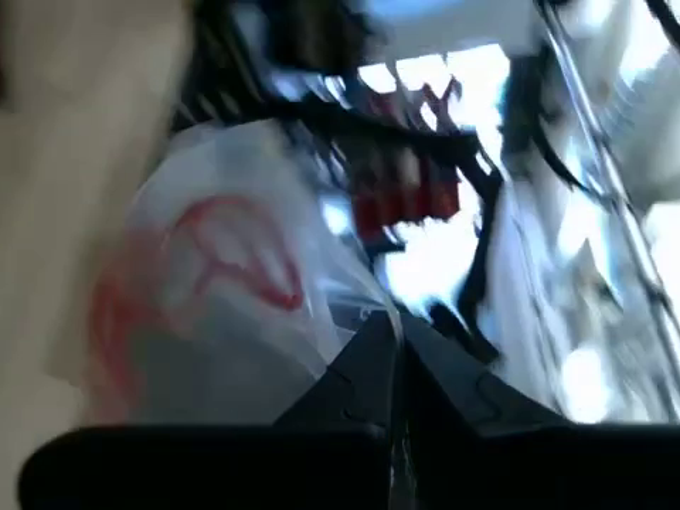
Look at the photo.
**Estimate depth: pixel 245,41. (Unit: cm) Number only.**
73.7

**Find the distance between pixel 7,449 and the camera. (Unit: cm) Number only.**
30.8

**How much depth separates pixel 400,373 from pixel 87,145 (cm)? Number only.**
32.7

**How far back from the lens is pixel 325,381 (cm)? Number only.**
7.0

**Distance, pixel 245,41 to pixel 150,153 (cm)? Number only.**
32.9

